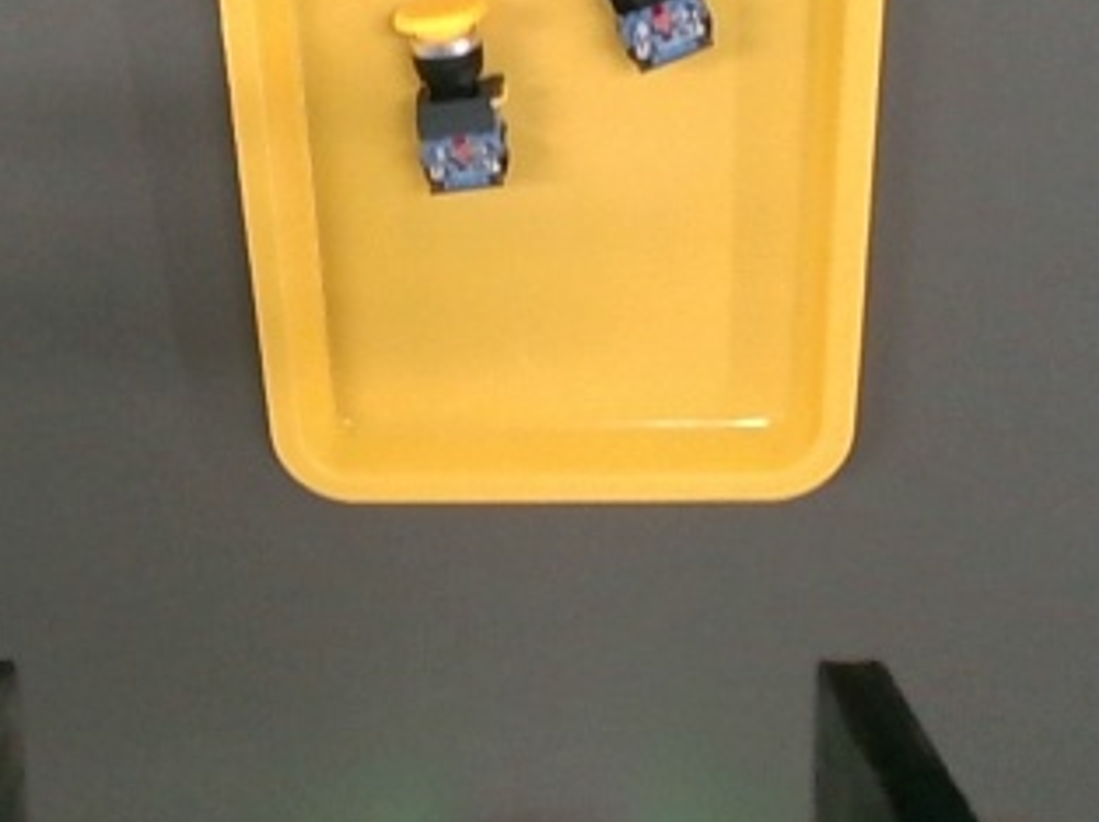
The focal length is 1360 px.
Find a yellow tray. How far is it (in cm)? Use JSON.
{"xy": [624, 323], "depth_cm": 62.4}
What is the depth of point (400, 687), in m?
0.714
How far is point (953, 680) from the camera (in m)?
0.690
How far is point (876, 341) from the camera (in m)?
0.622
